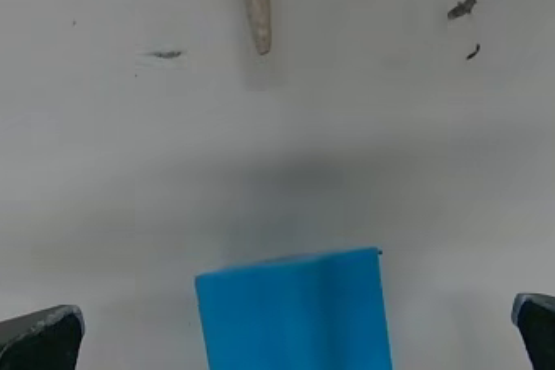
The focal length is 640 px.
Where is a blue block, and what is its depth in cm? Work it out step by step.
Location: (295, 326)
Edge pixels: (209, 358), (385, 336)
Span in pixels = sqrt((385 - 209)^2 + (358 - 336)^2) = 177 px
Actual span ≈ 3.0 cm
Distance = focal length * actual span / span in pixels = 640 * 3.0 / 177 = 10.8 cm
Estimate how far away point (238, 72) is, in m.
0.13
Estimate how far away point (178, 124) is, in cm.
12.7
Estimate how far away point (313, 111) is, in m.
0.13
